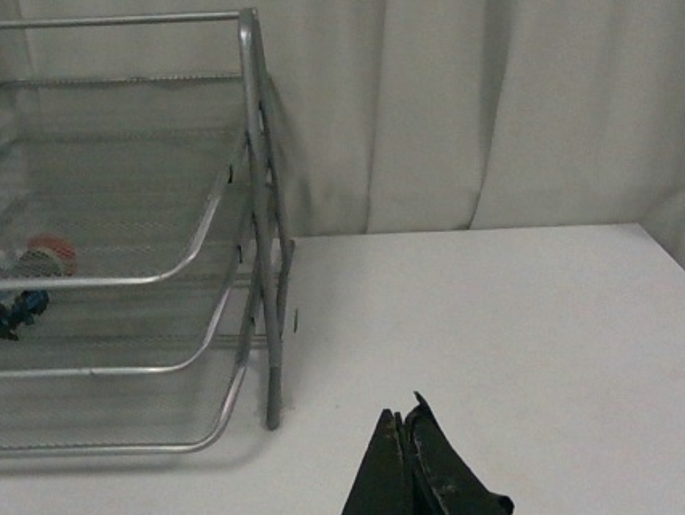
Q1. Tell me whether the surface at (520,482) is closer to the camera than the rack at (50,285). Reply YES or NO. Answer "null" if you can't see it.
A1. NO

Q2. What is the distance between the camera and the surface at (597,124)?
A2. ~26.1 inches

